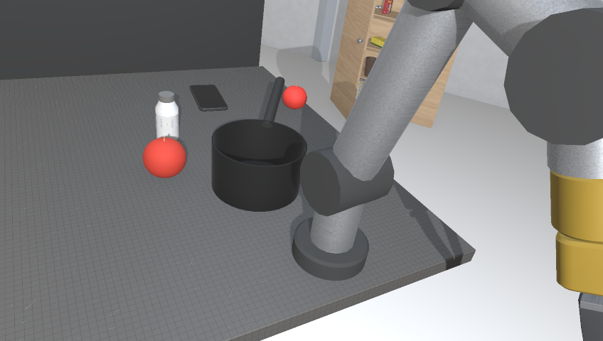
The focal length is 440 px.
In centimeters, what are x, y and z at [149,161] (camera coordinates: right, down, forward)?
(-26.6, -1.6, 76.3)

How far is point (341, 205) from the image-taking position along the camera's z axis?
56.5 cm

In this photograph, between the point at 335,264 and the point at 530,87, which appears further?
the point at 335,264

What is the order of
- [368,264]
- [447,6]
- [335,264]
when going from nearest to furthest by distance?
1. [447,6]
2. [335,264]
3. [368,264]

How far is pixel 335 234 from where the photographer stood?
0.625m

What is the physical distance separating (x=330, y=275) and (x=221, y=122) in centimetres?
51.9

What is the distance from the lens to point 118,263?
61.7cm

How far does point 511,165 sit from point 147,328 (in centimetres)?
231.1

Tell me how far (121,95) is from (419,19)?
854 mm

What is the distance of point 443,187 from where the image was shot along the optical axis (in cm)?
211.5

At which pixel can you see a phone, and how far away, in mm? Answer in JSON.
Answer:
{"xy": [208, 98], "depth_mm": 1099}

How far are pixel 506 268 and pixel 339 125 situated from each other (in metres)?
1.210

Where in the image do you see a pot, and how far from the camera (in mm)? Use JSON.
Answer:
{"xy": [257, 150], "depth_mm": 878}

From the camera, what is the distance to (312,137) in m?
1.016

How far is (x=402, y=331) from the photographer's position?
136.2cm

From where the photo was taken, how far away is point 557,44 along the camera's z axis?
29.1 cm

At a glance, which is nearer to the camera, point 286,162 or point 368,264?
point 368,264

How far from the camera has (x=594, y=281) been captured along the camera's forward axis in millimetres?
331

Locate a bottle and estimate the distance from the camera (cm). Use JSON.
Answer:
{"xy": [167, 116], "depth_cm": 88.1}

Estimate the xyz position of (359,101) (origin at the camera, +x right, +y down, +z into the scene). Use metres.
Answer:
(0.068, -0.081, 0.511)
